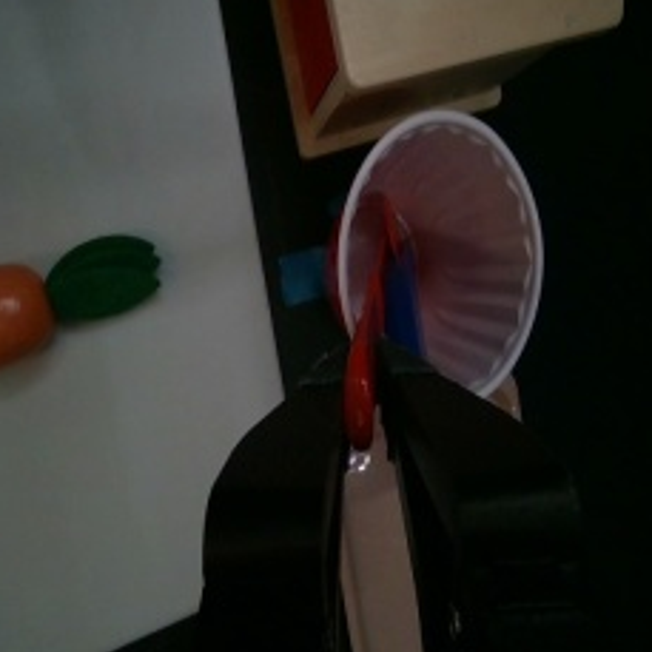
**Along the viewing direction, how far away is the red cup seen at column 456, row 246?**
About 0.257 meters.

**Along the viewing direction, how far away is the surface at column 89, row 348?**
About 0.265 meters.

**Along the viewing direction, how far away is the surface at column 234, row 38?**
About 0.283 meters.

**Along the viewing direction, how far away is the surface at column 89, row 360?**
About 0.265 meters.

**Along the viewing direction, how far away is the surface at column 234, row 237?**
About 0.285 meters.

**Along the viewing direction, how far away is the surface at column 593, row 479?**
About 0.367 meters.

